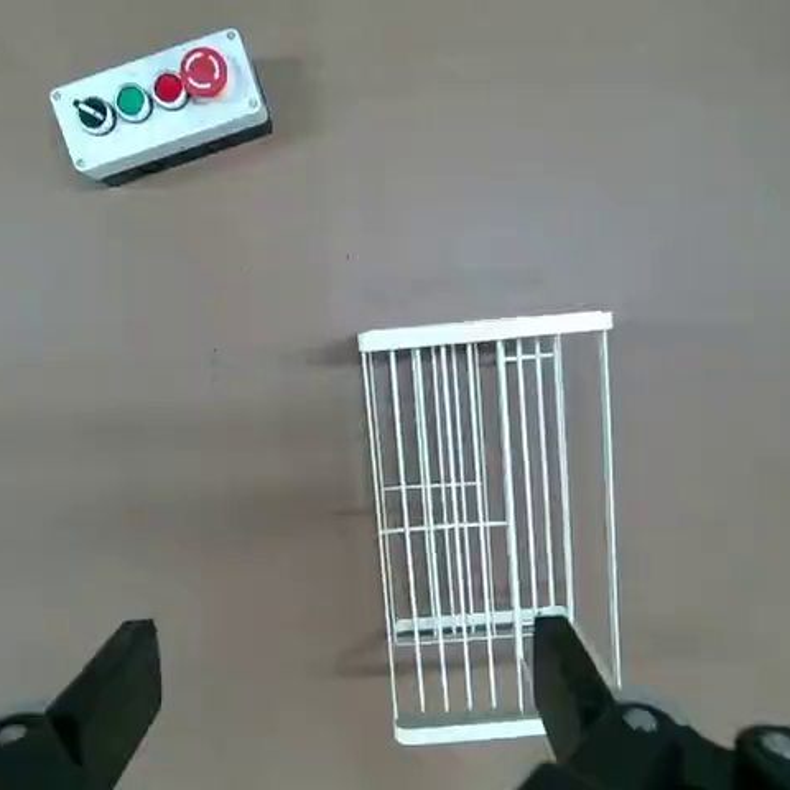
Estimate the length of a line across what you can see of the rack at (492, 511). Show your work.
Physical size ≈ 23.7 cm
Edge pixels: (377, 538), (615, 520)
Size in pixels = √((615 - 377)² + (538 - 520)²) = 239 px
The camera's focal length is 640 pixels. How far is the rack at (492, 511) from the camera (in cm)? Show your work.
Depth = focal length · physical size / size in pixels = 640 · 23.7 / 239 = 63.5 cm
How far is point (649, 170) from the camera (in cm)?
59.5
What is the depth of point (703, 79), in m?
0.585
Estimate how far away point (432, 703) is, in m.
0.658
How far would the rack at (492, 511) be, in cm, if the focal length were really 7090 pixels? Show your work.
Depth = focal length · physical size / size in pixels = 7090 · 23.7 / 239 = 703.1 cm
